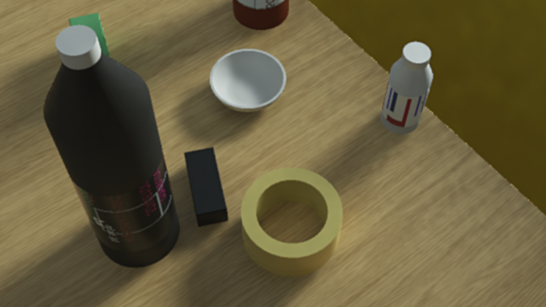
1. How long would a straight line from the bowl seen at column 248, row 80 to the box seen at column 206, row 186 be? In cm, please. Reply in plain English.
The bowl seen at column 248, row 80 and the box seen at column 206, row 186 sit about 17.6 centimetres from each other.
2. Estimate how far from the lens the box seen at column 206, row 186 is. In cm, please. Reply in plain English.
From where the picture was taken, the box seen at column 206, row 186 is about 79.5 centimetres away.
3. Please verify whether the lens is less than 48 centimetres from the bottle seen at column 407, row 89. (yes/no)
No
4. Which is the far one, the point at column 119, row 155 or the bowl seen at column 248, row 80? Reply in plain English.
As for the point at column 119, row 155 and the bowl seen at column 248, row 80, the farther away is the bowl seen at column 248, row 80.
